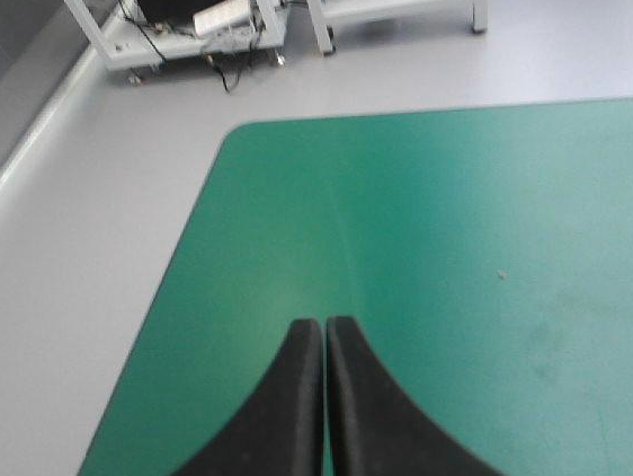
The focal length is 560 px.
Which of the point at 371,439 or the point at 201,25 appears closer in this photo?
the point at 371,439

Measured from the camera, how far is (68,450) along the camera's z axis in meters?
1.201

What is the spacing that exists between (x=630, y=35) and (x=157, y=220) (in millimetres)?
1514

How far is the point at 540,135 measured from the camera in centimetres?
52.0

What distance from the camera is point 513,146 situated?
0.520 metres

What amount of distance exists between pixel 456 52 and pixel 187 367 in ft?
5.358

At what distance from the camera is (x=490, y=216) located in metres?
0.474

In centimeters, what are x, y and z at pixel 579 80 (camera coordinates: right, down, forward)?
(75.4, -45.2, 159.3)

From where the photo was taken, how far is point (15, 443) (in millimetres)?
1236

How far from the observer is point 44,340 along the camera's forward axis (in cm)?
140.9

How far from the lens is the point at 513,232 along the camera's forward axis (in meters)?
0.458

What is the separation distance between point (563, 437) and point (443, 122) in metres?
0.319

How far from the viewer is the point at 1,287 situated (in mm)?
1567

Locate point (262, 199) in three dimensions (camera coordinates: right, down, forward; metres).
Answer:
(-0.053, -0.039, 0.551)

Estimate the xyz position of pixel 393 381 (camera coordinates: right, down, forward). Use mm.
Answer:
(12, 23, 91)

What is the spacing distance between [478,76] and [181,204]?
0.985m

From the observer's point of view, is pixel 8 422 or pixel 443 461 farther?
pixel 8 422

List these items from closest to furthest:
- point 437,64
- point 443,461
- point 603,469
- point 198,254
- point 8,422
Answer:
point 443,461 < point 603,469 < point 198,254 < point 8,422 < point 437,64

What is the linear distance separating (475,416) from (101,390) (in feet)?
3.609

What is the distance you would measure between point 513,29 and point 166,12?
1.200 m

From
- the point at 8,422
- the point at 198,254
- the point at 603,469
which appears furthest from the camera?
the point at 8,422

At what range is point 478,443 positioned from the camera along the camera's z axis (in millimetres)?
364

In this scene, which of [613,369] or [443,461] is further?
[613,369]
